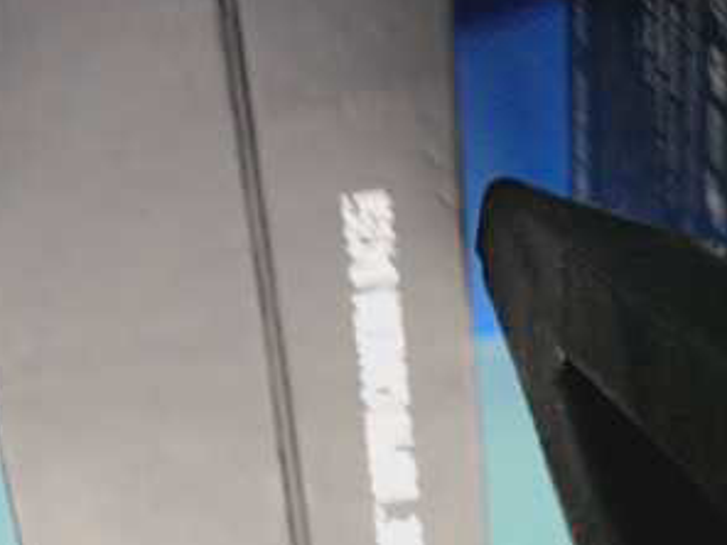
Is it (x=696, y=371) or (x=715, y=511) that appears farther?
(x=715, y=511)

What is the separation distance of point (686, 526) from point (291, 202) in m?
0.05

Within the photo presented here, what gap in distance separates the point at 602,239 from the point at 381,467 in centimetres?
4.3

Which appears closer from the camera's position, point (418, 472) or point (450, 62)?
point (450, 62)

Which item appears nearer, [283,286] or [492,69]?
[283,286]

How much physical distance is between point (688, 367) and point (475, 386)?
0.176ft

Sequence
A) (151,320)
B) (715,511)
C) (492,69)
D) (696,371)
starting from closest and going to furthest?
1. (696,371)
2. (715,511)
3. (151,320)
4. (492,69)

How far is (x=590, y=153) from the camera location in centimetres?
23.4

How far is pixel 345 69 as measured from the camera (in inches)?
5.70

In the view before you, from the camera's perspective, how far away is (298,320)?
15.9 centimetres

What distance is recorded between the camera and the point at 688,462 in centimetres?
11.6

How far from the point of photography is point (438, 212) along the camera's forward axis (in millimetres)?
154

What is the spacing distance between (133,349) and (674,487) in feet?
0.18

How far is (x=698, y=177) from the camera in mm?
178

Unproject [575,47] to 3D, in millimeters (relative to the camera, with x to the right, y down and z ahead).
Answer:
(32, -34, 236)

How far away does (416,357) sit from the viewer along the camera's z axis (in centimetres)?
16.3

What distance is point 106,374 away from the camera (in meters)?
0.16

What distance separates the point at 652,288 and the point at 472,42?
0.12 meters

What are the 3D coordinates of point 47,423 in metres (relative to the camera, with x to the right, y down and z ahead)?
(-0.033, 0.016, 0.163)

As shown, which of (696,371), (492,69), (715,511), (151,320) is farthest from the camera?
(492,69)

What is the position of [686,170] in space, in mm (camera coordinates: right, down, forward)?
(36, -12, 182)

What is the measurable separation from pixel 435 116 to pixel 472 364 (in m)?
0.03

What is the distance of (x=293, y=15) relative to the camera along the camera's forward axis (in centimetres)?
14.1
